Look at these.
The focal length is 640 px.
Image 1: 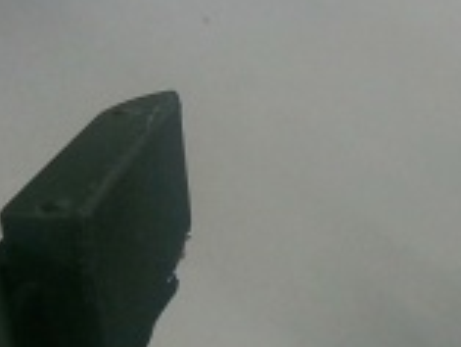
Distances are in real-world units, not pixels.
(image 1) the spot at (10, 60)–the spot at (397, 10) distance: 13.7 centimetres
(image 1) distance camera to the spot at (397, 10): 21.7 centimetres
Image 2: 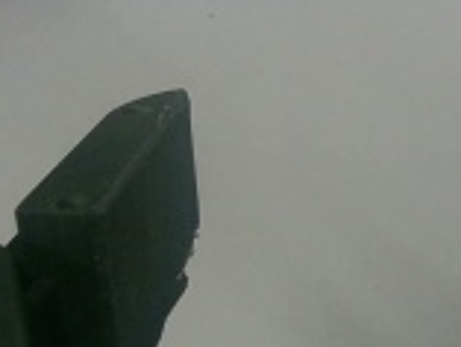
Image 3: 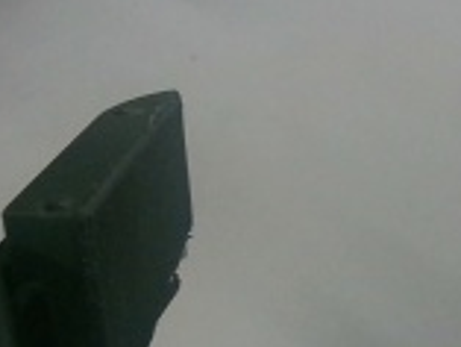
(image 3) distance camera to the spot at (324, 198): 19.8 centimetres
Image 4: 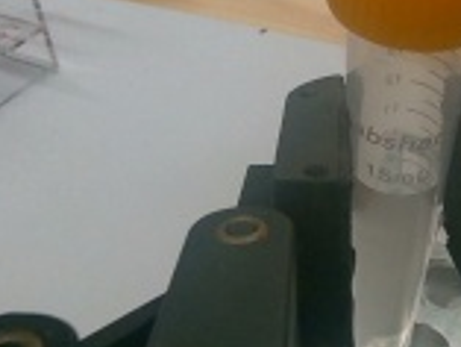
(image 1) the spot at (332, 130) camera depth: 19.4 centimetres
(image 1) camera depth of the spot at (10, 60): 24.0 centimetres
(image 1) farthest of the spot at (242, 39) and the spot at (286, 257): the spot at (242, 39)
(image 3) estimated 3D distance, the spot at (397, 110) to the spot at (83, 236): 15.8 centimetres
